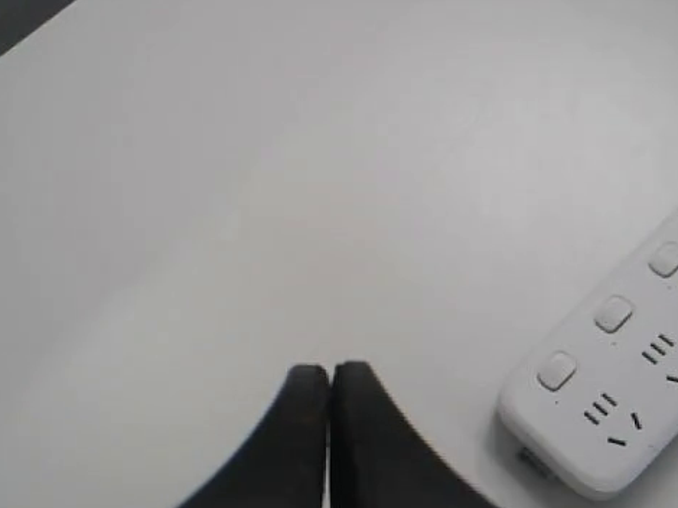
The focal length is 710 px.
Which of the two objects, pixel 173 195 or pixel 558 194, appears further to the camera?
pixel 173 195

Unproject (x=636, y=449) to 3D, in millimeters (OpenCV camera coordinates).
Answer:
(134, 88, 326)

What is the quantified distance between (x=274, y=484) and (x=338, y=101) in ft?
1.422

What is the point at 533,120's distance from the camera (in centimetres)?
45.8

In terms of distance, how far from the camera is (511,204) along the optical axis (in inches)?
16.97

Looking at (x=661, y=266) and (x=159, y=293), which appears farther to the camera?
(x=159, y=293)

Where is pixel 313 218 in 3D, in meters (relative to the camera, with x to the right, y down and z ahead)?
(-0.016, -0.022, 0.450)

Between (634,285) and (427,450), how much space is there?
0.309 meters

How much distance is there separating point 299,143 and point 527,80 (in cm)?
15.7

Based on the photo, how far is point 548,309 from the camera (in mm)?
396

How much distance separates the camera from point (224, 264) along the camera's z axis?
0.446 metres

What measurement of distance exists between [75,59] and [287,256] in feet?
0.842

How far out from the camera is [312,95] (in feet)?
1.636

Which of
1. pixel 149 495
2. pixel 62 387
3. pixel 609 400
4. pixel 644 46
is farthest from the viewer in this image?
pixel 644 46

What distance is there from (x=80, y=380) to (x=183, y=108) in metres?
0.205

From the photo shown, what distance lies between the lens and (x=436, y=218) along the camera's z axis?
0.435m

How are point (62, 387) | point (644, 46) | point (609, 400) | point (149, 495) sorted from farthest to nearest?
1. point (644, 46)
2. point (62, 387)
3. point (149, 495)
4. point (609, 400)

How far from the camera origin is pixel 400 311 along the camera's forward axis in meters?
0.410

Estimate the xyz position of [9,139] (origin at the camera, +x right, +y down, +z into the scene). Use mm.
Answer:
(-244, -85, 526)

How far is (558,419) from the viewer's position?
336 millimetres

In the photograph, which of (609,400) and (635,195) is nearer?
(609,400)

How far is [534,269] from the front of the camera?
16.09 inches

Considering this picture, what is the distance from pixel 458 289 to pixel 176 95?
25.6 cm
